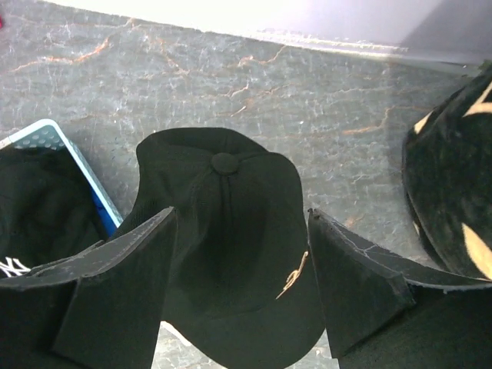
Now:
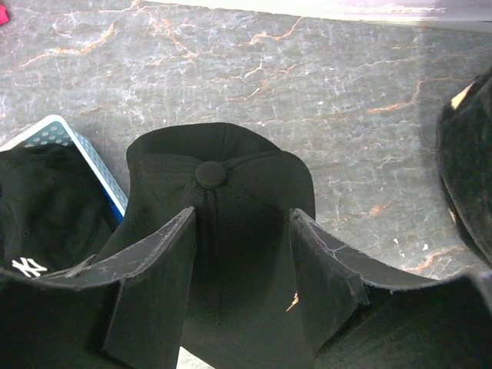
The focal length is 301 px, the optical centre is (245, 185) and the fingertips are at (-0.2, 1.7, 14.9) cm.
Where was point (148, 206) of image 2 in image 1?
[159, 196]
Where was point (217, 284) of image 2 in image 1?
[225, 268]
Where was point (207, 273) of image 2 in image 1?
[215, 258]
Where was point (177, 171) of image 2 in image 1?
[192, 159]
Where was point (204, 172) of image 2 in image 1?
[220, 160]
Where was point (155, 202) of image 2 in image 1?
[164, 191]
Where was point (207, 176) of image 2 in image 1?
[222, 164]
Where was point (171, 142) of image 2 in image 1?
[182, 138]
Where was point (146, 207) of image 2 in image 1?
[157, 198]
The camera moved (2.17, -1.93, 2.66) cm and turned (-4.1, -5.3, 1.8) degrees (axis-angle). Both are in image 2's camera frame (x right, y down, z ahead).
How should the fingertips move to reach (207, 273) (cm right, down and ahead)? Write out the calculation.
Same point in image 1: (215, 258)
Lens distortion: small
Without the rotation = (215, 258) rotated by (4.1, 5.3, -1.8) degrees = (245, 236)
Shift in x = 245 - 207 = 38 px
Pixels from centre = 245 - 245 = 0 px
Depth = (focal length * move right - pixels from centre * move ahead) / shift = (301 * 2.17 - 0 * 2.66) / 38 = (653.17 - 0) / 38 = 653.17 / 38 = 17.2 cm
Right of the camera = (x - centre x) * depth / focal length = (207 - 245) * 17.2 / 301 = -2.2 cm
Down from the camera = (y - centre y) * depth / focal length = (273 - 185) * 17.2 / 301 = 5.0 cm
Offset = (right, down, depth) - fingertips = (-2.2, 5.0, 17.2) - (-0.2, 1.7, 14.9) = (-2.0, 3.3, 2.3) cm
If I closed now, would that point be between the fingertips? no
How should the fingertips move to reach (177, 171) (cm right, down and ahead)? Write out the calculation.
Same point in image 1: (192, 159)
Lens distortion: small
Without the rotation = (192, 159) rotated by (4.1, 5.3, -1.8) degrees = (219, 139)
Shift in x = 219 - 177 = 42 px
Pixels from centre = 219 - 245 = -26 px
Depth = (focal length * move right - pixels from centre * move ahead) / shift = (301 * 2.17 - (-26) * 2.66) / 42 = (653.17 - (-69.16)) / 42 = 722.33 / 42 = 17.2 cm
Right of the camera = (x - centre x) * depth / focal length = (177 - 245) * 17.2 / 301 = -3.9 cm
Down from the camera = (y - centre y) * depth / focal length = (171 - 185) * 17.2 / 301 = -0.8 cm
Offset = (right, down, depth) - fingertips = (-3.9, -0.8, 17.2) - (-0.2, 1.7, 14.9) = (-3.7, -2.5, 2.3) cm
If I closed now, would that point be between the fingertips? no
